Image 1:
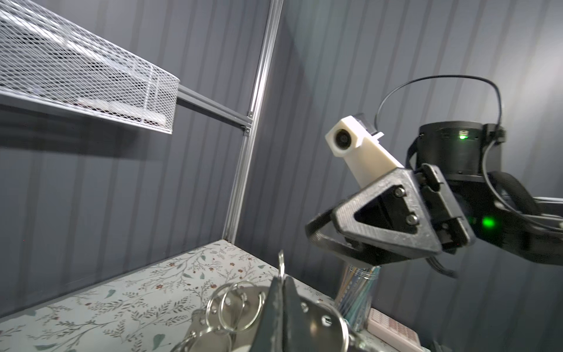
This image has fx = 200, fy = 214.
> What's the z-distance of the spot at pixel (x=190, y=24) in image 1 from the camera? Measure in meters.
The spot at pixel (x=190, y=24) in image 1 sits about 0.510 m away.
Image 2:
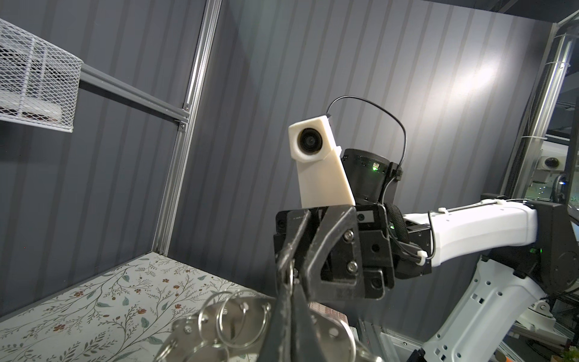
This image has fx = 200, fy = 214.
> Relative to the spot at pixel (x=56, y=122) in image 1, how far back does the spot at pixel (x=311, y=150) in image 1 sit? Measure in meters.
I'd say 0.340 m.
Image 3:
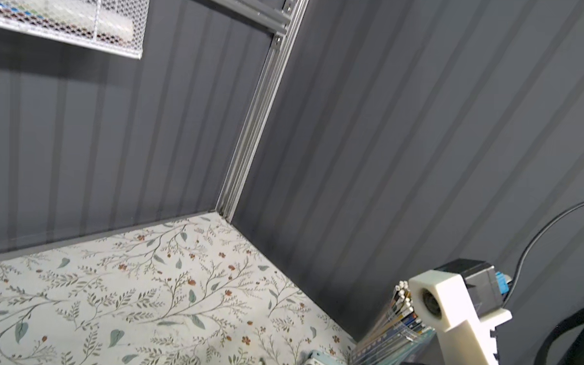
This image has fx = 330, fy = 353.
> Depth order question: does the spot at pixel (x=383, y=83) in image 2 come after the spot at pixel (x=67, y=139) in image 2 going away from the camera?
Yep
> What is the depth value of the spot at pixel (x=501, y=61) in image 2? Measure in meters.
Somewhere near 0.574 m.
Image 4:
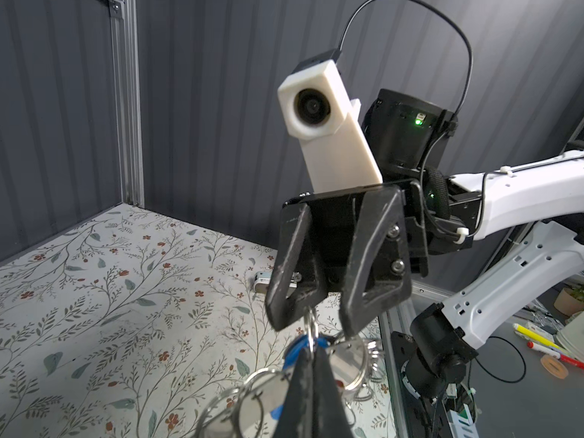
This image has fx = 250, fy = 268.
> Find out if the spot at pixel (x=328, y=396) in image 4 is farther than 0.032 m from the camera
Yep
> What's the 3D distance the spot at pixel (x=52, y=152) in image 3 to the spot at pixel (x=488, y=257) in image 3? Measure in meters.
Just about 0.734 m.
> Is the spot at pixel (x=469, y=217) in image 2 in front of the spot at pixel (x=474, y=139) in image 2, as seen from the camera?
Yep
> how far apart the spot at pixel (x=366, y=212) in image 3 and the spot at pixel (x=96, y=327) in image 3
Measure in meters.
~0.522 m
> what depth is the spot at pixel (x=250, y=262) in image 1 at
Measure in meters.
Depth: 0.683 m.
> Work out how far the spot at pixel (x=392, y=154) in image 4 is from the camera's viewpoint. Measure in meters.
0.219 m.
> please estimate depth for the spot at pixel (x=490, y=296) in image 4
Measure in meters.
Looks like 0.347 m.
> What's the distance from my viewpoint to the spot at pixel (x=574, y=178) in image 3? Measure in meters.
The camera is 0.509 m from the spot at pixel (x=574, y=178) in image 3.
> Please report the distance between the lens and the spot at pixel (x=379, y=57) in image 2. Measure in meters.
About 0.623 m.
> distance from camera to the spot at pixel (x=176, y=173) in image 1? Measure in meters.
I'd estimate 0.581 m.
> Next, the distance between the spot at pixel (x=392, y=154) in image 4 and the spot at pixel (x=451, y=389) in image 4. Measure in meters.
Looks like 0.460 m.
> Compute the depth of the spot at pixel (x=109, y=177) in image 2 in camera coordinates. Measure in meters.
Somewhere near 0.521 m.
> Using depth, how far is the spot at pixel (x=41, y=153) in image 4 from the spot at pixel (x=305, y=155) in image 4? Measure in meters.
It comes to 0.600 m.
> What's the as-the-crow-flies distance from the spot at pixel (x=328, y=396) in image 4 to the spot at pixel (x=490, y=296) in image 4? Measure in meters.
Close to 0.398 m.
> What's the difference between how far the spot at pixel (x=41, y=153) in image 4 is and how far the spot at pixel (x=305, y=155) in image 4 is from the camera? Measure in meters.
Around 0.346 m, I think.
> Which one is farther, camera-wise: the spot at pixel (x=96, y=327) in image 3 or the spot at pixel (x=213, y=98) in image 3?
I think the spot at pixel (x=213, y=98) in image 3.
